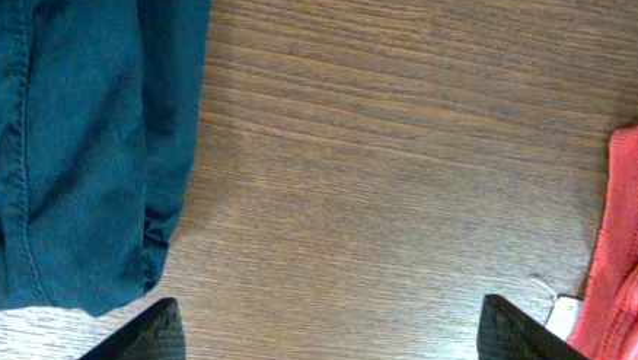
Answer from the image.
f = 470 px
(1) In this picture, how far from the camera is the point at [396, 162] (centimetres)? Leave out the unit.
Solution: 20.6
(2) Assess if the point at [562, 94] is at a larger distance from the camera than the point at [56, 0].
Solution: Yes
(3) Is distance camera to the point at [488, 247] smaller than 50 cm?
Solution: Yes
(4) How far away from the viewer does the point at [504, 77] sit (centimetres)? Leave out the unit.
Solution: 19.2
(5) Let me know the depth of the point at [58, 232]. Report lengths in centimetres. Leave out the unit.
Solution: 17.1
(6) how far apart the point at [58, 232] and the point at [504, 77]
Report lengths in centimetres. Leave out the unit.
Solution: 18.1
